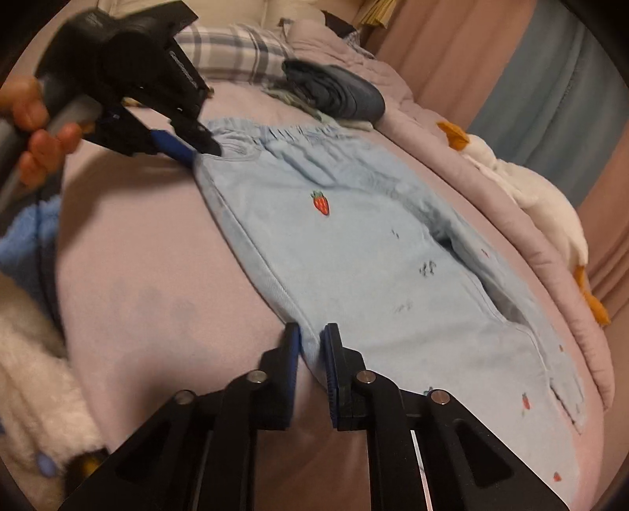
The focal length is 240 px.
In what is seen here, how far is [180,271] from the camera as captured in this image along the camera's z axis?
0.119 m

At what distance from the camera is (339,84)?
361 mm

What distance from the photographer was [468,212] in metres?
0.383

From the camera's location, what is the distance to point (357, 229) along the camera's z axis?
18.3cm

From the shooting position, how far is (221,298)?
0.118 metres

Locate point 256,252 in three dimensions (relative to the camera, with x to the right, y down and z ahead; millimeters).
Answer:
(-32, -10, 135)

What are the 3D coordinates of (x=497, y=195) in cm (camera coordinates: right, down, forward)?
(41.3, -16.6, 41.3)

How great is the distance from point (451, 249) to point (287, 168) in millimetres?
180

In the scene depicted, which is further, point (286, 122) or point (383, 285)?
point (286, 122)

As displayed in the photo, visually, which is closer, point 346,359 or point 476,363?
point 346,359

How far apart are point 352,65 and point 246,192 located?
0.870 metres

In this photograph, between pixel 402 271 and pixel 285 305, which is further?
pixel 402 271

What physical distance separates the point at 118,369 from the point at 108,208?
11.6cm

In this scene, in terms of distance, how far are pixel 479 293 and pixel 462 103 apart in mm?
1202

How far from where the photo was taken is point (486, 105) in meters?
0.743

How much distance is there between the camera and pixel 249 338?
10.8cm

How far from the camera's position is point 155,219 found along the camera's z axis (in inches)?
5.33
